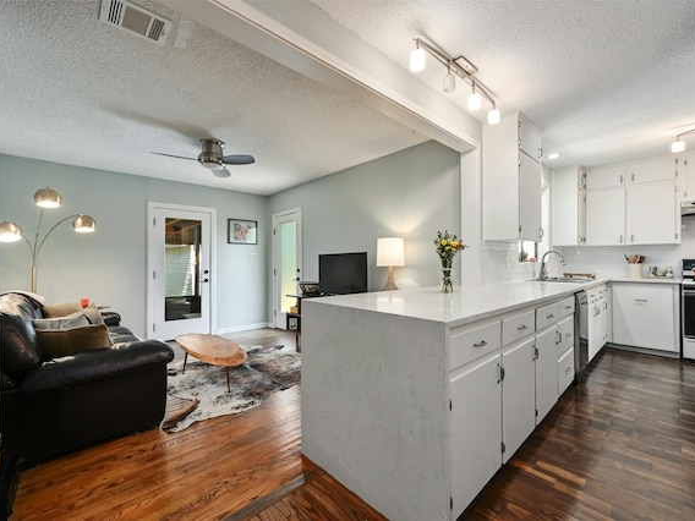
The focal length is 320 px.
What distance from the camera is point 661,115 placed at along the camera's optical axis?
9.77 ft

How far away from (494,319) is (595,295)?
2.62 meters

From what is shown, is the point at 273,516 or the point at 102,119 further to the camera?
the point at 102,119

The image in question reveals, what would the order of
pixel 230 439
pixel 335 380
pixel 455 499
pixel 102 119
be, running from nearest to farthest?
pixel 455 499
pixel 335 380
pixel 230 439
pixel 102 119

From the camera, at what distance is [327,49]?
1.82m

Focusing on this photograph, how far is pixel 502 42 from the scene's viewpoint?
2.04 m

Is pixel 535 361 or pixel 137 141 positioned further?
pixel 137 141

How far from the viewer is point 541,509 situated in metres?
1.54

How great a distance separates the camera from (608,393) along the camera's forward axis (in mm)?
2818

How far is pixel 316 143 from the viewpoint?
3.70m

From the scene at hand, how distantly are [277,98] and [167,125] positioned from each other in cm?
127

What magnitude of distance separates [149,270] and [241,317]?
5.62 feet

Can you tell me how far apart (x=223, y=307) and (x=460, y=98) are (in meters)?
4.88

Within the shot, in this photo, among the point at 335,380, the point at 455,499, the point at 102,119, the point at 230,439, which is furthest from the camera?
the point at 102,119

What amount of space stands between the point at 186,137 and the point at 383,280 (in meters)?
2.80

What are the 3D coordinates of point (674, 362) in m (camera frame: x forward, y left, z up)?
(3.62, -3.66, -1.14)

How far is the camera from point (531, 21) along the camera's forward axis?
1.86m

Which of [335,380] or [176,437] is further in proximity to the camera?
[176,437]

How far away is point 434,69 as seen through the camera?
232 cm

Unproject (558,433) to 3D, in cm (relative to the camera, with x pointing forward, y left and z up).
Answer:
(220, -143, -117)

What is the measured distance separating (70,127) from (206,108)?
155 centimetres

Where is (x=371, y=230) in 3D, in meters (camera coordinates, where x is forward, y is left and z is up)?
(4.40, -0.32, 0.41)

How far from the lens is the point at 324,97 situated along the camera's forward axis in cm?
270
